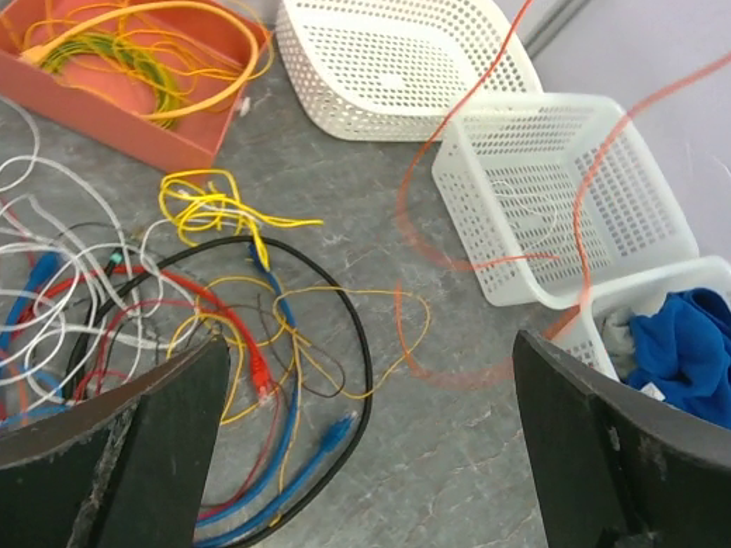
Input: From the camera's point of view, how much farther is pixel x=574, y=82 than pixel x=328, y=248 in cm? Just the number.
Output: 32.3
Input: From the camera's point of view, how much farther is pixel x=689, y=349 than pixel x=671, y=520 in cm? Just the number.
Output: 50.5
Input: Could you estimate how far pixel x=193, y=44 is from the camera in cm? Just the number.
Output: 60.2
Input: What depth would a depth sensor at the camera report for pixel x=506, y=361 in cm? Just the number.
Output: 61.9
Input: What distance is pixel x=428, y=280 from the camera at in cm? Just the number.
Output: 61.8
Input: how far is it pixel x=193, y=44 to pixel x=574, y=82
In cm, please. Just the number.
Output: 61.0
